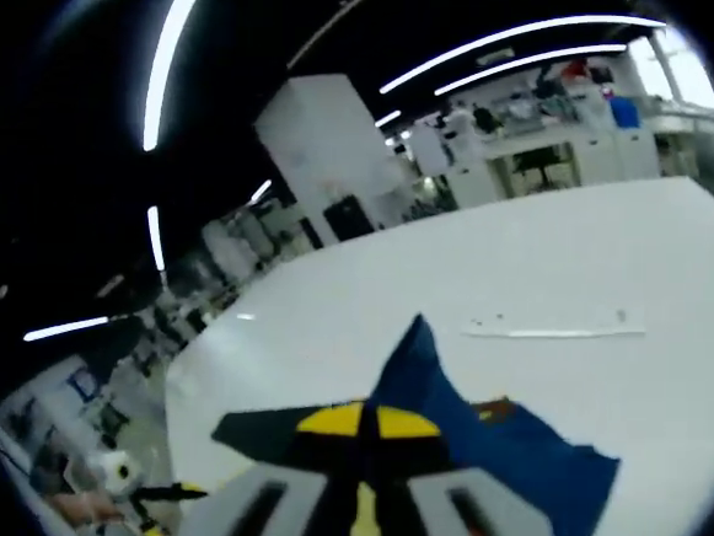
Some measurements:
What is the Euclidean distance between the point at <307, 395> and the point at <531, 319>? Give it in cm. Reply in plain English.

Going straight from the point at <307, 395> to the point at <531, 319> covers 40.3 cm.

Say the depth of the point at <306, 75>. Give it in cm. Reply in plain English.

Judging by eye, the point at <306, 75> is 240.1 cm from the camera.

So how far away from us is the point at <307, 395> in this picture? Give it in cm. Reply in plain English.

In camera coordinates, the point at <307, 395> has a depth of 42.9 cm.

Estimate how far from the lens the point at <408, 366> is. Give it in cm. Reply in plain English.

The point at <408, 366> is at a depth of 13.4 cm.

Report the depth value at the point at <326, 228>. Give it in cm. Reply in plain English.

The point at <326, 228> sits 317.9 cm from the camera.

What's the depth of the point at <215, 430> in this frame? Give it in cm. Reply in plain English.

The camera sees the point at <215, 430> at a depth of 43.4 cm.

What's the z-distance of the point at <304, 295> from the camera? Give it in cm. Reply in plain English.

The camera is separated from the point at <304, 295> by 95.0 cm.

